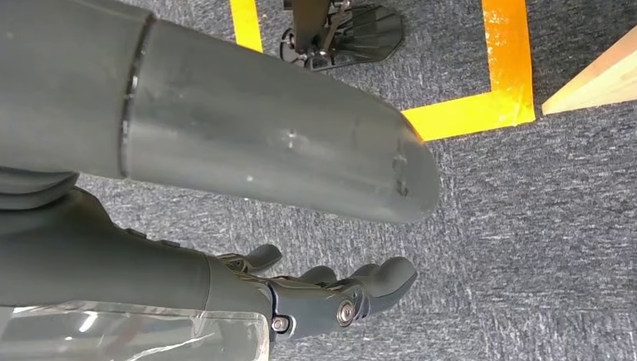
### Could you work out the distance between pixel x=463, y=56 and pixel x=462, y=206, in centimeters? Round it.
25 centimeters

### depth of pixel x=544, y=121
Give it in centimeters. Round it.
54 centimeters

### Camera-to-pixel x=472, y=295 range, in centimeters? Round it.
60 centimeters

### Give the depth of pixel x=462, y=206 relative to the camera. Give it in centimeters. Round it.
59 centimeters

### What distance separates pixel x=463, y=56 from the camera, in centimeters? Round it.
58 centimeters

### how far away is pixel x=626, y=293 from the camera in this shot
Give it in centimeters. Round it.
52 centimeters

